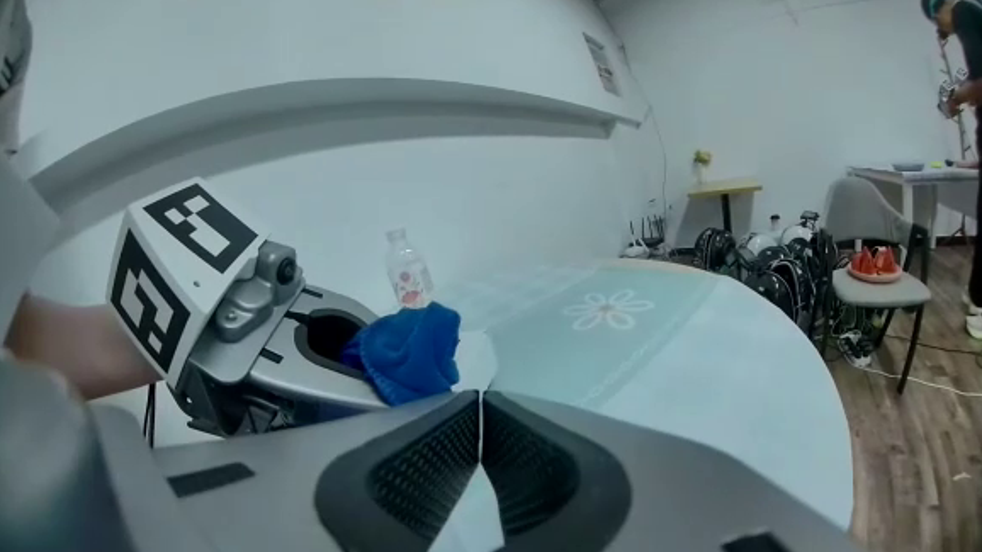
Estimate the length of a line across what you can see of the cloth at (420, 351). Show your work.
Real size ≈ 5.6 cm
Endpoints: (361, 366), (457, 342)
Apparent size = sqrt((457 - 361)^2 + (366 - 342)^2) = 99 px
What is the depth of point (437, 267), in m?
0.97
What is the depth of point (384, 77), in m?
0.67
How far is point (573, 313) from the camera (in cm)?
44.9
